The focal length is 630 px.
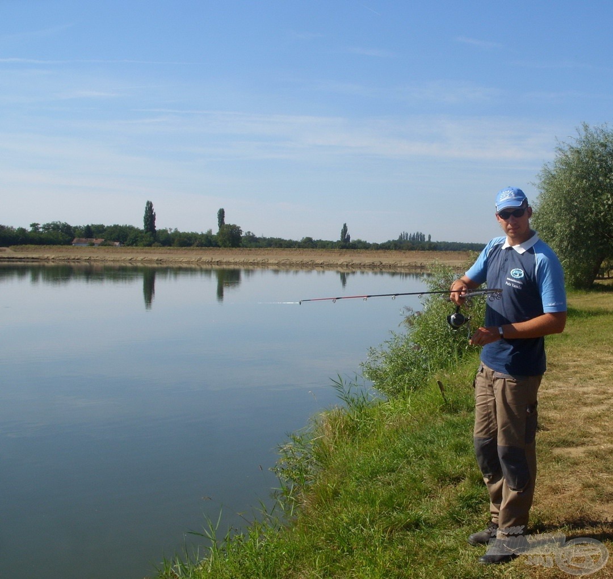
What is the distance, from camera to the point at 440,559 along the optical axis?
3883mm

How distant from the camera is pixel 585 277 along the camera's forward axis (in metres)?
25.3

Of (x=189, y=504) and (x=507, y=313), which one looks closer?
(x=507, y=313)

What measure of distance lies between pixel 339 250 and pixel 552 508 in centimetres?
7272

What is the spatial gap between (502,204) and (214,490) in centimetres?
525

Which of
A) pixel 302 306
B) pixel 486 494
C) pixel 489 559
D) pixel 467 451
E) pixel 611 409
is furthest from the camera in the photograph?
pixel 302 306

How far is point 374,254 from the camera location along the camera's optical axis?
73.9m

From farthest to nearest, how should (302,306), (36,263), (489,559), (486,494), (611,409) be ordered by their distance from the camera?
(36,263)
(302,306)
(611,409)
(486,494)
(489,559)

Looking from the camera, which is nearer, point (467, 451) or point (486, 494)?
point (486, 494)

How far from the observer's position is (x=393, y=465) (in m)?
5.74

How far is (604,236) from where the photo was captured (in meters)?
21.2

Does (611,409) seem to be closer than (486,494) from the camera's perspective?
No

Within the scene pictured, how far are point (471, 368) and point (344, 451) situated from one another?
3.14 meters

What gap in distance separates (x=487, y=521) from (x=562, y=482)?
890mm

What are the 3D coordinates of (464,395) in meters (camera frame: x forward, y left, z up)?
(7.70, -1.94, -1.30)

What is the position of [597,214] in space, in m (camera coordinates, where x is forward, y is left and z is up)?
(20.75, -9.66, 2.47)

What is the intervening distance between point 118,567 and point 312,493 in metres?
2.00

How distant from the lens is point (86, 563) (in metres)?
6.00

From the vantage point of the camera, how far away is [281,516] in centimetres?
663

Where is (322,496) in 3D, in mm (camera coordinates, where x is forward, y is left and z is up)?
(6051, -156, -2000)

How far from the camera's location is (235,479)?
7.86 metres

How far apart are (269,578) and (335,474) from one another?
2191 mm

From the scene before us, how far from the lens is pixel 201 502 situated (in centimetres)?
721
